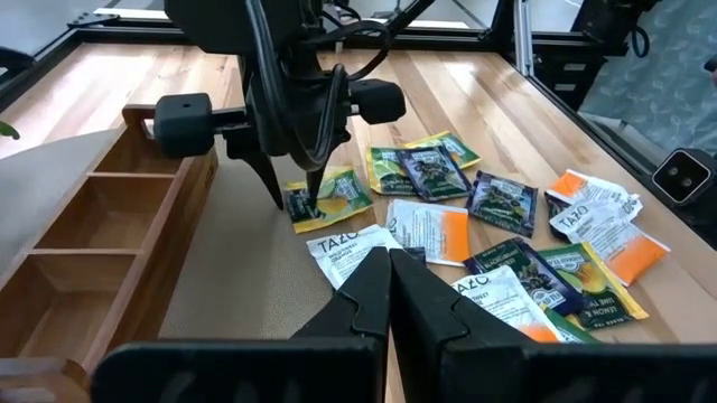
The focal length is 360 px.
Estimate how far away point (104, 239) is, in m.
0.285
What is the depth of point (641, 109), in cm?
203.5
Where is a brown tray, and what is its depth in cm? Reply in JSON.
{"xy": [85, 296], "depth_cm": 24.3}
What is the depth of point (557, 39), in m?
0.691
